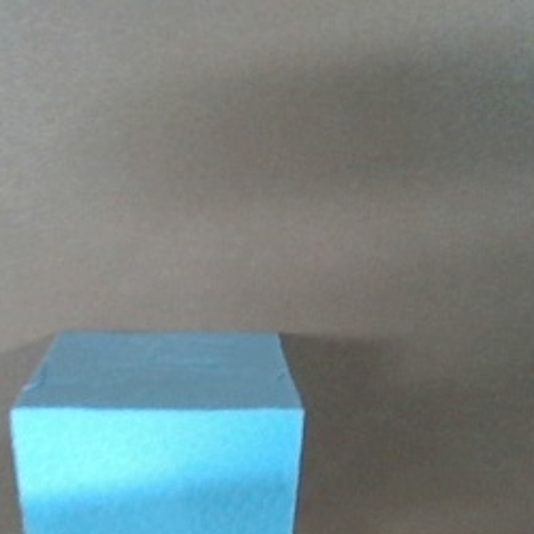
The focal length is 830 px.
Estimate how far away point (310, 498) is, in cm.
23.8
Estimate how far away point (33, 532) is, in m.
0.174
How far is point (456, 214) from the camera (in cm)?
21.4
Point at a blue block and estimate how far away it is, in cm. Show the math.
Position in the image: (154, 441)
Edge pixels: (20, 494), (295, 494)
Apparent span = 295 - 20 = 275 px
Physical span ~ 5.7 cm
Depth = focal length * physical span / apparent span = 830 * 5.7 / 275 = 17.2 cm
